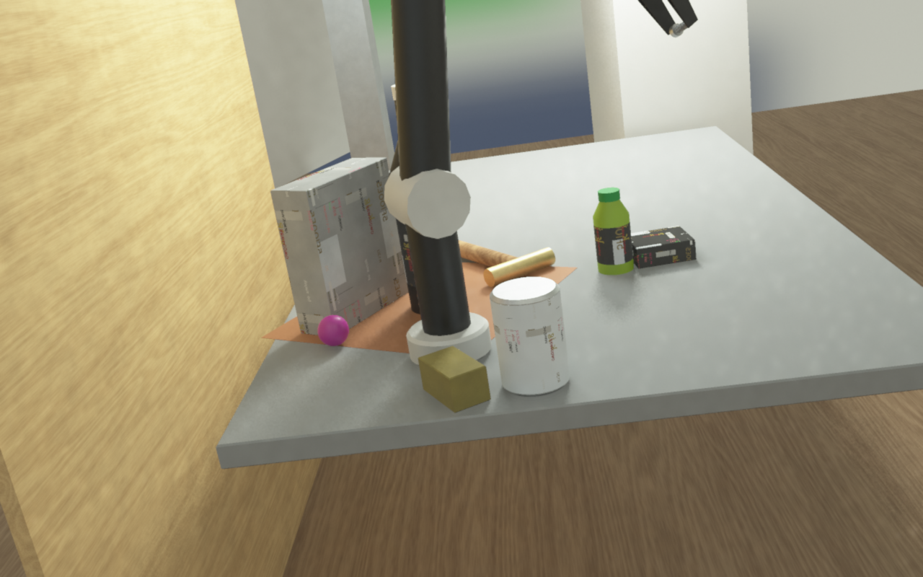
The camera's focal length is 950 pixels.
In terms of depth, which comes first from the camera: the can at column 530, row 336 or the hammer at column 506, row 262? the can
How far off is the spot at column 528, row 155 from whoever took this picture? 2.14 metres
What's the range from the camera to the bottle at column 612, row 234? 1.29 metres
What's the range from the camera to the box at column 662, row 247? 1.32 metres
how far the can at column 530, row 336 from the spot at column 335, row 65 3.47 metres
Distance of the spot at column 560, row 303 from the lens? 0.99 metres
